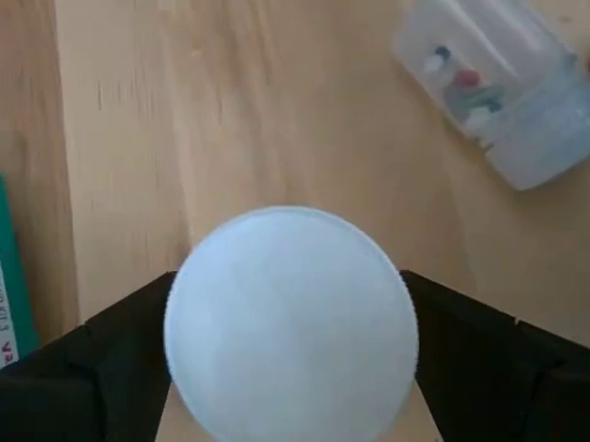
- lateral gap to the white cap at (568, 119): Right by 3 in
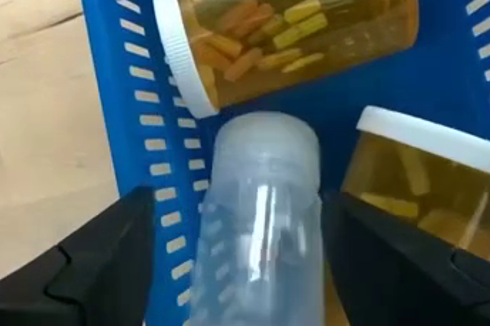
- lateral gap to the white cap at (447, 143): Right by 2 in
